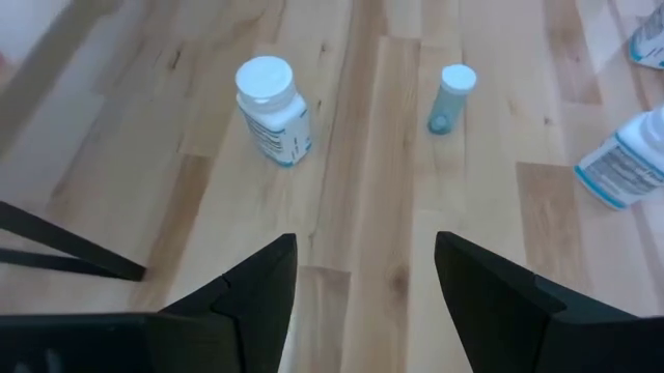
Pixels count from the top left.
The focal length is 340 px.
1. An instruction says 'move ___ from the white bottle at pixel 271,102 to reach the small bottle at pixel 458,76' in the camera's view. Which word would make it wrong, left or right?
left
2. If a tool sweeps the small bottle at pixel 458,76 leftward in the camera image, does the small bottle at pixel 458,76 get closer to the white bottle at pixel 271,102?
yes
